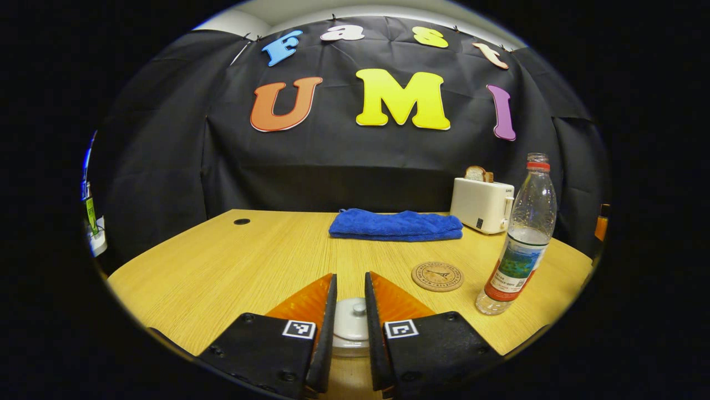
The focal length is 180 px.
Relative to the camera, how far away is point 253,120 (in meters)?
0.559

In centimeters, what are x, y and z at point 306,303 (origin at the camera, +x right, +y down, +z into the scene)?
(-3.0, 7.5, 9.8)

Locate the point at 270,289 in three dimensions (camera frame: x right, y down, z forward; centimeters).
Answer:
(-11.3, 13.7, 20.1)

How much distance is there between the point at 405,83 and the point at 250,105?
0.635 m

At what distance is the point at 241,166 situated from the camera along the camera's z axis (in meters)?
0.582

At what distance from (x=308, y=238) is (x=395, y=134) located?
1.516 feet

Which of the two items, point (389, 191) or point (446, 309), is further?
point (389, 191)

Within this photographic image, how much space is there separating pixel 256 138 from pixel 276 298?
62.8cm

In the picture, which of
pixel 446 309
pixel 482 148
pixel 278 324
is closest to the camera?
pixel 278 324

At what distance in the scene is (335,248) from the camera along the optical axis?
35.7 cm

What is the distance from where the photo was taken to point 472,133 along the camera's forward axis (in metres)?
0.513

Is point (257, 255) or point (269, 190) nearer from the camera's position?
point (257, 255)

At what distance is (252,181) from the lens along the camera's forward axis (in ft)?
1.953

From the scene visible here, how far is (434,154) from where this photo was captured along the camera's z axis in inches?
21.66

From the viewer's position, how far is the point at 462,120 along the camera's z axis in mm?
509

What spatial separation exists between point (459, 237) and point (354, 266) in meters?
0.277

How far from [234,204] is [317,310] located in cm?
70.5

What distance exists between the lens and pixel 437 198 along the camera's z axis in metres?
0.589

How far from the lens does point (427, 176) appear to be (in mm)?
569

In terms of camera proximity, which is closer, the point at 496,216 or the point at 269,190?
the point at 496,216

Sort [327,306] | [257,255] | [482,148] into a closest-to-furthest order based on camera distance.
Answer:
[327,306], [257,255], [482,148]

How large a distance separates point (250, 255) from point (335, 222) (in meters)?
0.229

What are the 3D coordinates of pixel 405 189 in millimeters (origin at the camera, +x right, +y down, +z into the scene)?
(183, -52, 587)
